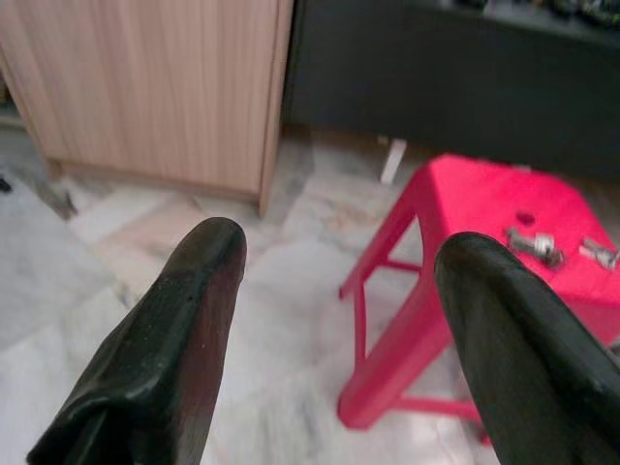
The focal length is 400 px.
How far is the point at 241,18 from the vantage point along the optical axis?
28.14 inches

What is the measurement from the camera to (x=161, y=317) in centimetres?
6.2

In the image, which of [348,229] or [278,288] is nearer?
[278,288]

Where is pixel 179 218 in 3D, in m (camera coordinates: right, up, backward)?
(-0.349, 0.028, -1.017)

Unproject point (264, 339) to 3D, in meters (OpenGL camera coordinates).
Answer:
(-0.103, -0.235, -0.830)

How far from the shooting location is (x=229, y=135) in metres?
0.892

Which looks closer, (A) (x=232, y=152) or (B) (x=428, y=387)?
(B) (x=428, y=387)

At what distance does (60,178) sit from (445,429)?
1111mm

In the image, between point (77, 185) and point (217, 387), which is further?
point (77, 185)

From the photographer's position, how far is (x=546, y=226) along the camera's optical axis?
544 mm

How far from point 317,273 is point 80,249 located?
55.7cm

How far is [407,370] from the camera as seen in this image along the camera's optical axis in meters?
0.594

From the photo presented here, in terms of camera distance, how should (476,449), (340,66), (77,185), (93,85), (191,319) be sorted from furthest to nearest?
1. (77,185)
2. (340,66)
3. (93,85)
4. (476,449)
5. (191,319)

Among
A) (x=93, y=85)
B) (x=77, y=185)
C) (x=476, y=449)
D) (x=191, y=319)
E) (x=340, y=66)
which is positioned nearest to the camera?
(x=191, y=319)

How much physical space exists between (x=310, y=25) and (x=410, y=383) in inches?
29.94

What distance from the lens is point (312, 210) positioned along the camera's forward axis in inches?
44.64

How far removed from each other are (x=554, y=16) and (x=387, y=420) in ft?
3.306

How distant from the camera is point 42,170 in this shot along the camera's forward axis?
1.050 meters

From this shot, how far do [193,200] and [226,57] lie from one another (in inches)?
16.92

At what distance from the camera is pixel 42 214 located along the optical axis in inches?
37.21

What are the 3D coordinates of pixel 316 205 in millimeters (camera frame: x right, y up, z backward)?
(8, 69, -1151)

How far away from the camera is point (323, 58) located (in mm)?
918

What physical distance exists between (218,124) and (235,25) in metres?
0.219
